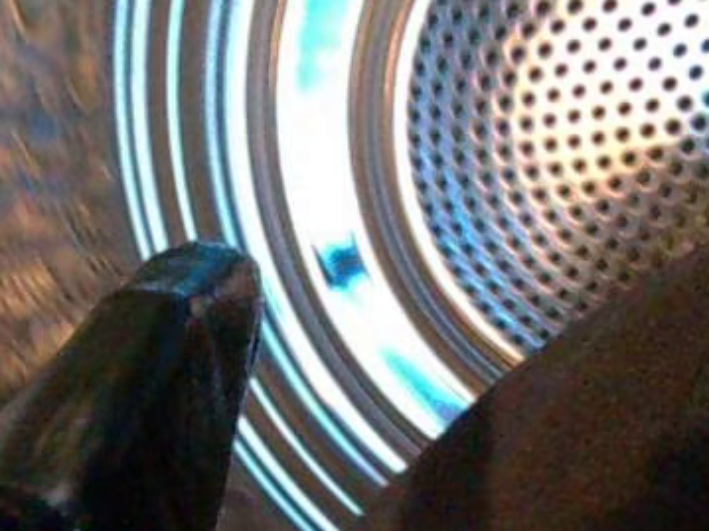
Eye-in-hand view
the drum at (702, 77) depth from viewpoint (centimetres)	40.8
the spot at (338, 83) distance to camera (centimetres)	46.7
camera depth of the spot at (676, 141) (centimetres)	42.0
the spot at (313, 60) depth (from camera) (centimetres)	46.2
the spot at (455, 269) camera distance (centimetres)	47.9
camera range to the spot at (62, 46) (centimetres)	42.6
the spot at (277, 129) distance from lens (centimetres)	46.6
